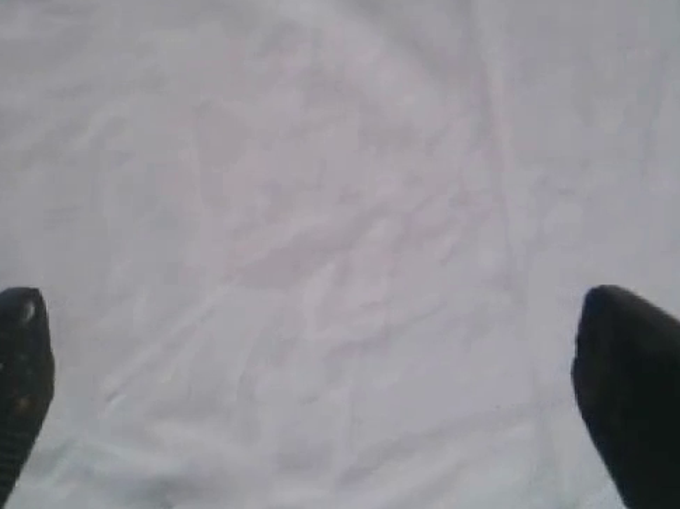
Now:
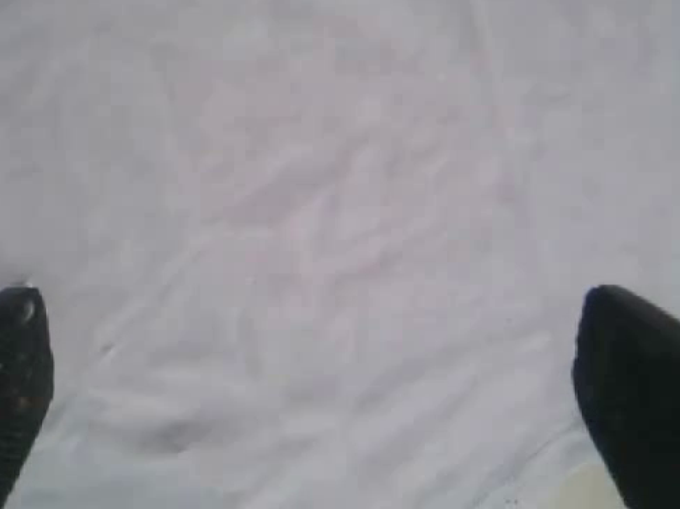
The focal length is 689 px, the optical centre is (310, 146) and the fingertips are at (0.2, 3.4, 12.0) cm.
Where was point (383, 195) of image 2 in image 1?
[391, 269]
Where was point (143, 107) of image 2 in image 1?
[175, 164]
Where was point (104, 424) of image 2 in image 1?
[99, 472]
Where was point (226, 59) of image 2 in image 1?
[257, 125]
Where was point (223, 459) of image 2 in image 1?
out of view
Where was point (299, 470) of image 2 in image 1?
out of view
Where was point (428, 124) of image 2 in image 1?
[439, 205]
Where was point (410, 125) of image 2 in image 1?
[422, 204]
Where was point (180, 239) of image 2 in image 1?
[195, 294]
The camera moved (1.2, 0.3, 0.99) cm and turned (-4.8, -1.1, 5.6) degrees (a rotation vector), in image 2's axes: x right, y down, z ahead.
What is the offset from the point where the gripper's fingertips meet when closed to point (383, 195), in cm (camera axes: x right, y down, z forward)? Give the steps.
Same point in image 1: (391, 269)
Lens distortion: small
Without the rotation = (391, 269) rotated by (4.8, 1.1, -5.6) degrees = (412, 201)
Shift in x = 412 − 383 = 29 px
Pixels from centre = 412 − 310 = 102 px
Depth = (focal length × move right − pixels from centre × move ahead) / shift = (689 × 1.2 − 102 × 0.99) / 29 = (826.8 − 100.98) / 29 = 725.82 / 29 = 25.0 cm
Right of the camera = (x − centre x) × depth / focal length = (383 − 310) × 25.0 / 689 = 2.6 cm
Down from the camera = (y − centre y) × depth / focal length = (195 − 146) × 25.0 / 689 = 1.8 cm
From the fingertips = (right, down, depth) − fingertips = (2.6, 1.8, 25.0) − (0.2, 3.4, 12.0) = (2.4, -1.6, 13.0) cm
If I closed now, would that point be between the fingertips? no
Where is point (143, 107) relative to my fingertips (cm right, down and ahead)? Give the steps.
Same point in image 1: (175, 164)
Lens distortion: small
Without the rotation = (175, 164) rotated by (4.8, 1.1, -5.6) degrees = (188, 119)
Shift in x = 188 − 143 = 45 px
Pixels from centre = 188 − 310 = -122 px
Depth = (focal length × move right − pixels from centre × move ahead) / shift = (689 × 1.2 − (-122) × 0.99) / 45 = (826.8 − (-120.78)) / 45 = 947.58 / 45 = 21.1 cm
Right of the camera = (x − centre x) × depth / focal length = (143 − 310) × 21.1 / 689 = -5.1 cm
Down from the camera = (y − centre y) × depth / focal length = (107 − 146) × 21.1 / 689 = -1.2 cm
From the fingertips = (right, down, depth) − fingertips = (-5.1, -1.2, 21.1) − (0.2, 3.4, 12.0) = (-5.3, -4.6, 9.1) cm
If I closed now, would that point be between the fingertips? no
